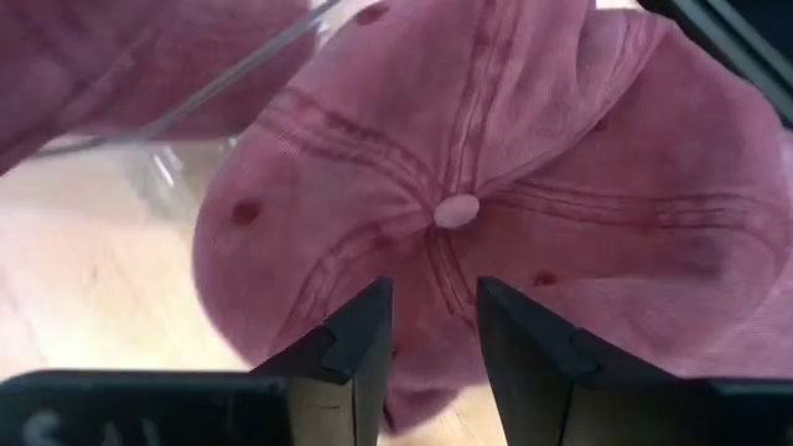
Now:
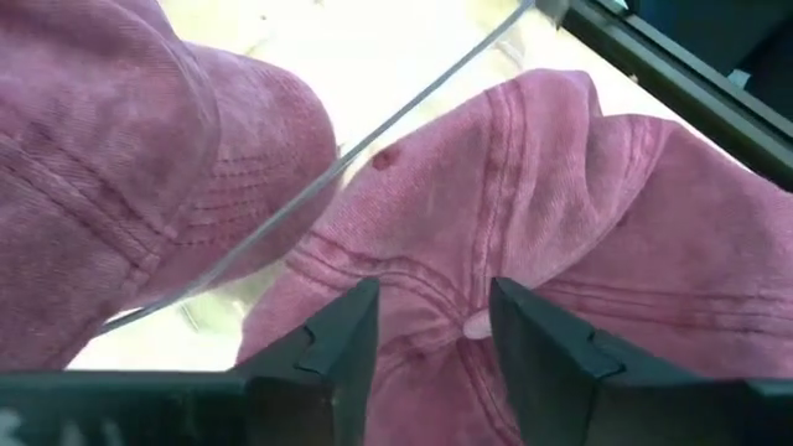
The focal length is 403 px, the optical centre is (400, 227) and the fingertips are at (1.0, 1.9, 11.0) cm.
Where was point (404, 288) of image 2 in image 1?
[378, 169]
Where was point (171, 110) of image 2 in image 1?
out of view
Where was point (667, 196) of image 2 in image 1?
[649, 100]
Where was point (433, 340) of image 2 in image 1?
[401, 227]
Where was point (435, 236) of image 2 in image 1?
[415, 108]
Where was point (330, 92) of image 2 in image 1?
out of view
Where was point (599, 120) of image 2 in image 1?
[593, 12]
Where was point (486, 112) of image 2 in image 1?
out of view
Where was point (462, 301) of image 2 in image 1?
[436, 186]
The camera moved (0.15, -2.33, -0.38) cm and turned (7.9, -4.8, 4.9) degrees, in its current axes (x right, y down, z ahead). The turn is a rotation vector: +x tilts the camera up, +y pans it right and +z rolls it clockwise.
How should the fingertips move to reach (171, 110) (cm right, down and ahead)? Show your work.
In image 1: out of view, so can't triangulate
Depth ≈ 11.1 cm
Right of the camera = (x - centre x) × depth / focal length = (171 - 400) × 11.1 / 403 = -6.3 cm
Down from the camera = (y - centre y) × depth / focal length = (110 - 227) × 11.1 / 403 = -3.2 cm
From the fingertips = (right, down, depth) - fingertips = (-6.3, -3.2, 11.1) - (1.0, 1.9, 11.0) = (-7.3, -5.1, 0.1) cm
Is that point where the fingertips would close? no
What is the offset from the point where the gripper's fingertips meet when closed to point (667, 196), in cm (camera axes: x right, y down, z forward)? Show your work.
In image 1: (649, 100)
Lens distortion: small
Without the rotation = (649, 100) rotated by (-7.9, 4.8, -4.9) degrees = (678, 131)
Disparity in y = 131 - 196 = -65 px
Pixels from centre = 131 - 227 = -96 px
Depth = (focal length × move down - pixels from centre × move ahead) / disparity = (403 × (-2.33) - (-96) × (-0.38)) / (-65) = (-938.99 - 36.48) / (-65) = -975.47 / (-65) = 15.0 cm
Right of the camera ≈ 10.1 cm
Down from the camera ≈ -1.2 cm
From the fingertips = (right, down, depth) - fingertips = (10.1, -1.2, 15.0) - (1.0, 1.9, 11.0) = (9.1, -3.1, 4.0) cm
Is that point where the fingertips would close? no
